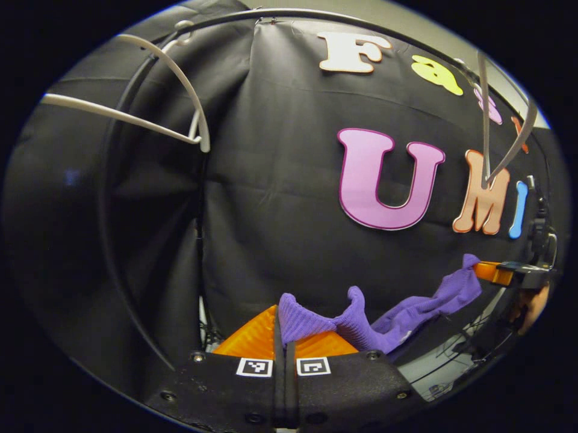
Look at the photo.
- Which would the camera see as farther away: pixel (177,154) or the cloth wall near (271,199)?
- The cloth wall near (271,199)
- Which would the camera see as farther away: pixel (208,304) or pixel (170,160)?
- Pixel (208,304)
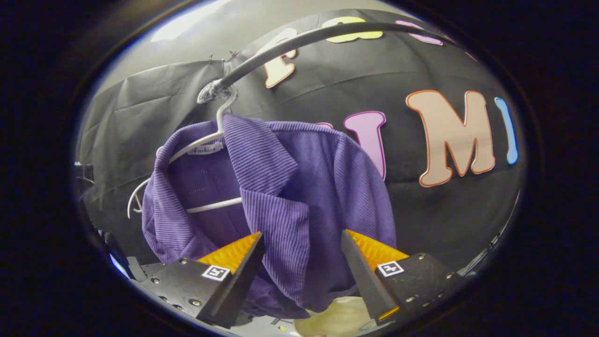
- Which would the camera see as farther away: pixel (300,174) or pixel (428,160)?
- Pixel (428,160)
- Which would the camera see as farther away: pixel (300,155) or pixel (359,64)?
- Pixel (359,64)
